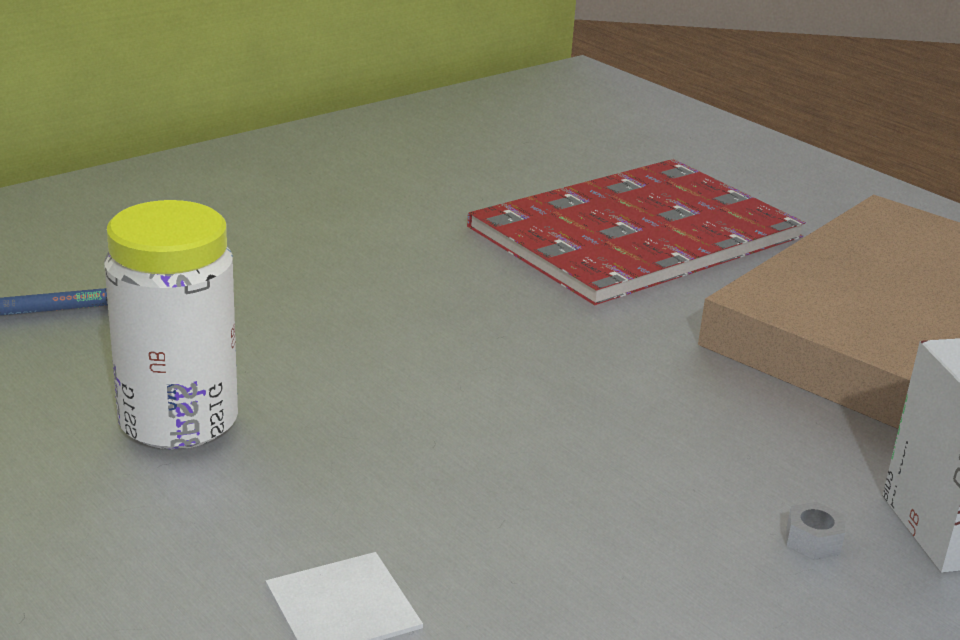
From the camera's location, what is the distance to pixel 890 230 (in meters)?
0.924

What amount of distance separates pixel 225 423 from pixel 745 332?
1.012 ft

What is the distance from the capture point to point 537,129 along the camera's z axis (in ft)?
3.757

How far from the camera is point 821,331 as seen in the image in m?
0.794

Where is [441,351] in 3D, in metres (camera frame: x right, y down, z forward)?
(-0.023, 0.019, 0.816)

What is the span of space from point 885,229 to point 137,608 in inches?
22.15

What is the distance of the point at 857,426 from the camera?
0.769m

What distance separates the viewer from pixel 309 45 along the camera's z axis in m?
1.145

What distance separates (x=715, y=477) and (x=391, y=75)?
0.615 m

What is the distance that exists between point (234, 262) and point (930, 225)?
46.9cm

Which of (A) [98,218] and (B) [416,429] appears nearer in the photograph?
(B) [416,429]

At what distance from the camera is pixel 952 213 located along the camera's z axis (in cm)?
103.9

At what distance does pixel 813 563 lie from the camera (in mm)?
659

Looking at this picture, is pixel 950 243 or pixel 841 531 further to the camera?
pixel 950 243

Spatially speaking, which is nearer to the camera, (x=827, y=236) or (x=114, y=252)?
(x=114, y=252)

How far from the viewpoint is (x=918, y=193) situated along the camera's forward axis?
1.070 metres

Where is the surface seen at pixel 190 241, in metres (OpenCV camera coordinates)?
(-0.139, -0.038, 0.661)
